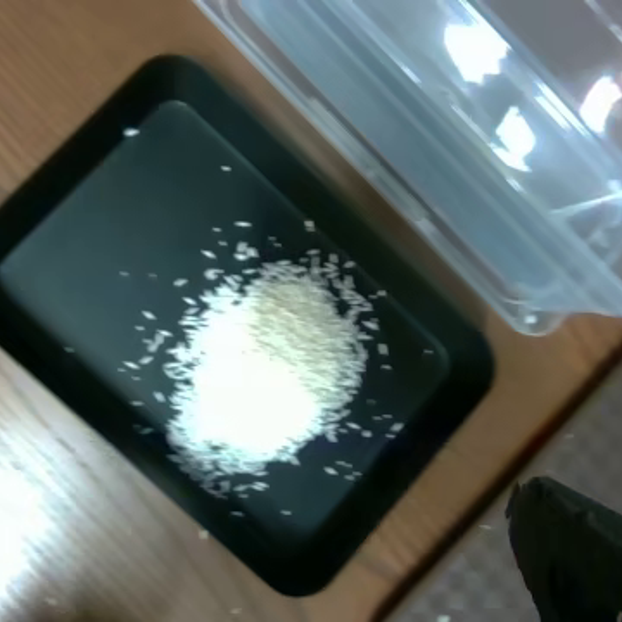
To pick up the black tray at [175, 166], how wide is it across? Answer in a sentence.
For the black tray at [175, 166], the width is 20.5 cm.

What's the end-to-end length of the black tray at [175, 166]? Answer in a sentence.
In real life, the black tray at [175, 166] is about 29.3 cm long.

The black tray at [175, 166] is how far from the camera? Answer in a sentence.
The distance from the camera to the black tray at [175, 166] is 34.8 cm.

